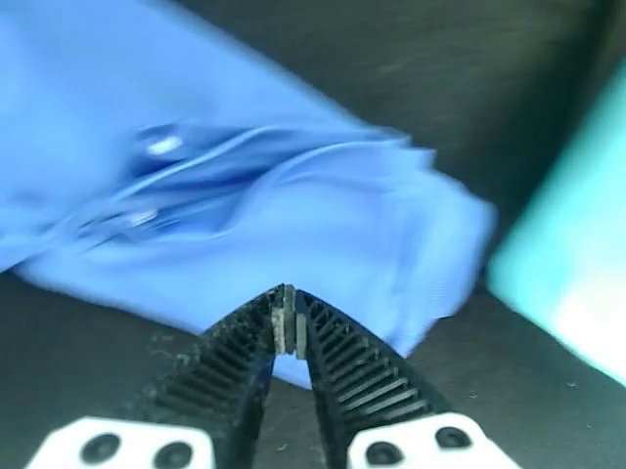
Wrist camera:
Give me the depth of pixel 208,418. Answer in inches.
3.2in
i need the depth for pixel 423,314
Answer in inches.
8.2in
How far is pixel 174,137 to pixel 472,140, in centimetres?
12.3cm
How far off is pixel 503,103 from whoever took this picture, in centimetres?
18.1cm
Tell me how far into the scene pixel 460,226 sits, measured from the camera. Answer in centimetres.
19.5cm
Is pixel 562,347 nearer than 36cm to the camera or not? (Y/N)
Y
